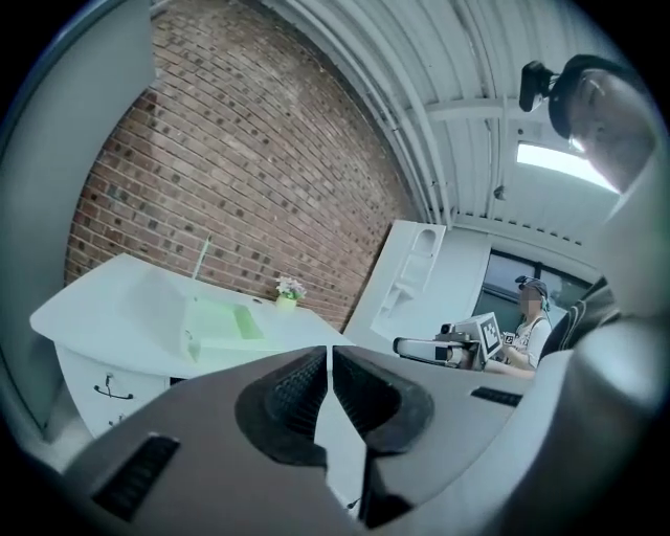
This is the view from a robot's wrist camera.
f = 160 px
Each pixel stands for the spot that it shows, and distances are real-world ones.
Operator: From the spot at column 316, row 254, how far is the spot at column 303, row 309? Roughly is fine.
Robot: 41 centimeters
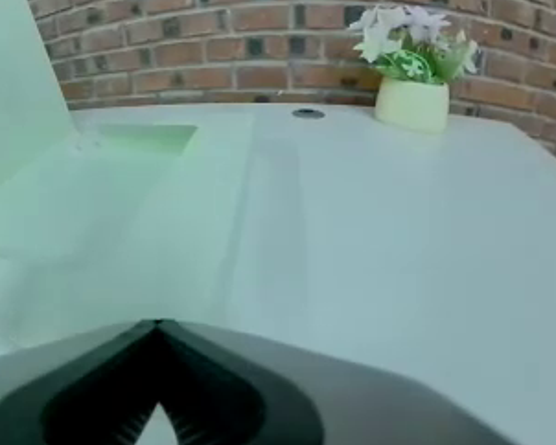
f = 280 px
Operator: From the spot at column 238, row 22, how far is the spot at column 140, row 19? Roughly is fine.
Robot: 21 centimeters
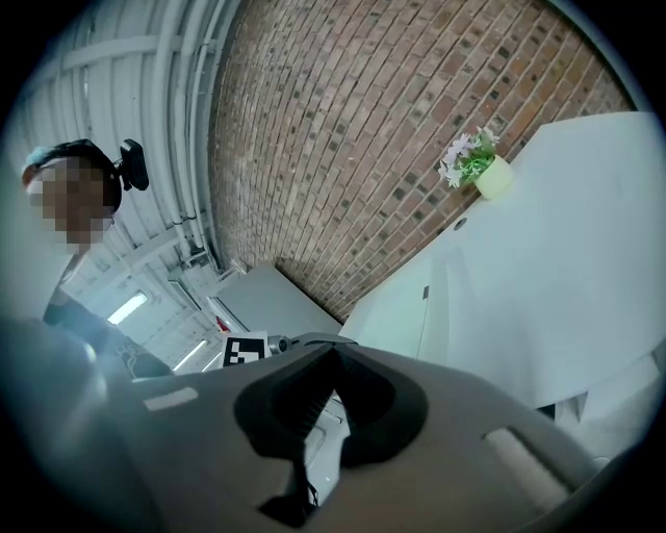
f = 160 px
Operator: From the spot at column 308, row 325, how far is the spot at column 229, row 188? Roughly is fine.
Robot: 128 centimeters
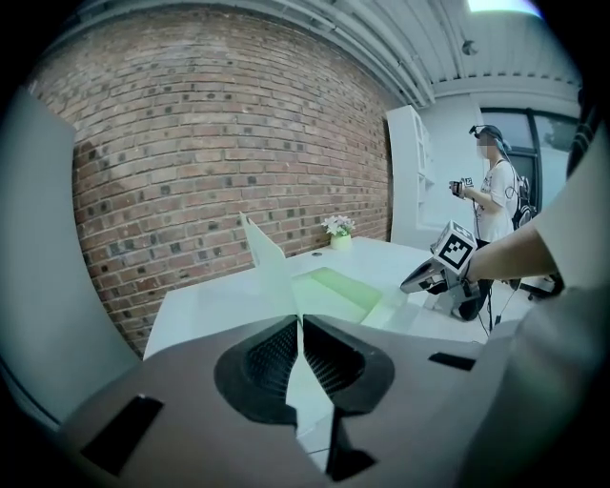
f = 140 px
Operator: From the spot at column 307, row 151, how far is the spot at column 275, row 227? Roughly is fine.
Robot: 46 centimeters
